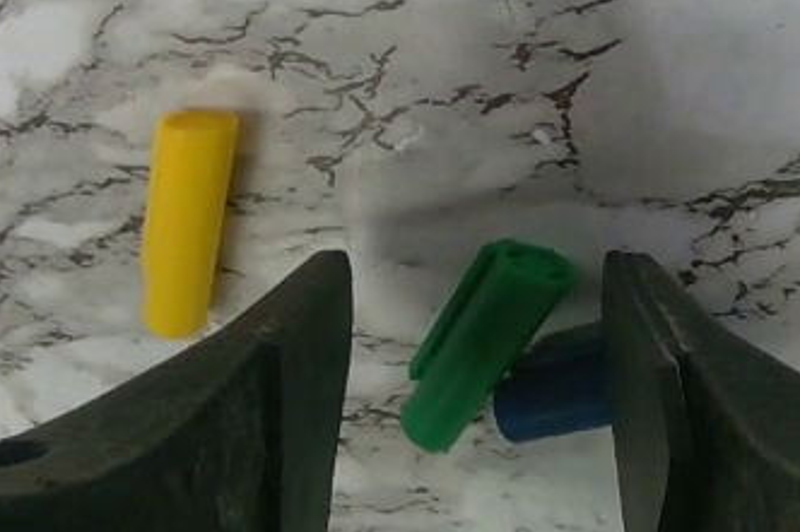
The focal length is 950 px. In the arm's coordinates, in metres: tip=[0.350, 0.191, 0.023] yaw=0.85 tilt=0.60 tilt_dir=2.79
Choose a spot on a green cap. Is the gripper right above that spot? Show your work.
Green cap: at (512, 282)
Going straight down, the gripper lands at: (476, 269)
Gap right in the picture ≈ 0.006 m
Gap up in the picture ≈ 0.000 m
Picture right, in the arm's axes = (cos(yaw), sin(yaw)) = (cos(0.85), sin(0.85)) = (0.660, 0.751)
Picture up, in the arm's axes = (-sin(yaw), cos(yaw)) = (-0.751, 0.660)
Move = gap right × picture right + gap up × picture up = 0.006 × (0.660, 0.751) + 0.000 × (-0.751, 0.660) = (0.004, 0.005) m
New position = tip + move = (0.350, 0.191) + (0.004, 0.005) = (0.354, 0.196) m
Distance to move = √(0.004² + 0.005²) = 0.006 m
Lined up (within 0.02 m)? 0.006 < 0.02, so yes
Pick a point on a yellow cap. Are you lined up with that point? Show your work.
Yellow cap: at (196, 138)
Going straight down, the gripper lands at: (476, 269)
Gap right in the picture ≈ -0.044 m
Gap up in the picture ≈ 0.020 m
Picture right, in the arm's axes = (cos(yaw), sin(yaw)) = (cos(0.85), sin(0.85)) = (0.660, 0.751)
Picture up, in the arm's axes = (-sin(yaw), cos(yaw)) = (-0.751, 0.660)
Move = gap right × picture right + gap up × picture up = -0.044 × (0.660, 0.751) + 0.020 × (-0.751, 0.660) = (-0.044, -0.020) m
New position = tip + move = (0.350, 0.191) + (-0.044, -0.020) = (0.306, 0.171) m
Distance to move = √((-0.044)² + (-0.020)²) = 0.048 m
Lined up (within 0.02 m)? 0.048 ≥ 0.02, so no
